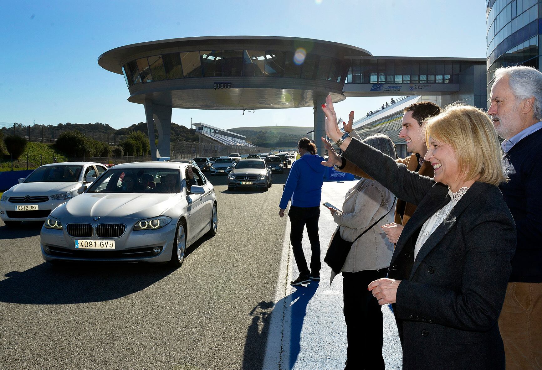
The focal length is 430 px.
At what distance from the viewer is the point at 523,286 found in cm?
227

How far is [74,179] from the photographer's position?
1116cm

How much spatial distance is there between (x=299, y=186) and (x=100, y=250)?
2.87m

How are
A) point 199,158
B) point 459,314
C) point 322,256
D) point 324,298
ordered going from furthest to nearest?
point 199,158, point 322,256, point 324,298, point 459,314

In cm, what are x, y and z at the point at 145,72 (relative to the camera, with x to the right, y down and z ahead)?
(-1179, -1057, 4066)

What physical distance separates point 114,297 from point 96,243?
1082mm

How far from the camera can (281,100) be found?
49.2m

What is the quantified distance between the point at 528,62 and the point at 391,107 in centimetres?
3547

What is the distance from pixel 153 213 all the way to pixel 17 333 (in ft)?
8.31

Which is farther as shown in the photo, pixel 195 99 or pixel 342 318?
pixel 195 99

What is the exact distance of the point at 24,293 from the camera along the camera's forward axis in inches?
205

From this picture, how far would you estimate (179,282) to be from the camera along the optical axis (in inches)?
229

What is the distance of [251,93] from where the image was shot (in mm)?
43281

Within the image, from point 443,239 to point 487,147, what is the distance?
1.43ft

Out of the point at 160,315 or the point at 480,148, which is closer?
the point at 480,148

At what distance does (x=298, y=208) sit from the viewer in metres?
5.88

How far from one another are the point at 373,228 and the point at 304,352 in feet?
4.02

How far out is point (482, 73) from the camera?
50.4 metres

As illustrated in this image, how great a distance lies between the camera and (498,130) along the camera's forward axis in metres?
2.58

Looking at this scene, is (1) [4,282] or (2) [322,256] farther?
(2) [322,256]

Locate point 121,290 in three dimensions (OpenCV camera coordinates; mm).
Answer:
(-1866, 1320, 5395)

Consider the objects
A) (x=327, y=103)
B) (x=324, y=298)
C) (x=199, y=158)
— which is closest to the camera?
(x=327, y=103)

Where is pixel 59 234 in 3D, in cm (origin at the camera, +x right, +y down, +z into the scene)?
(-294, 68, 600)
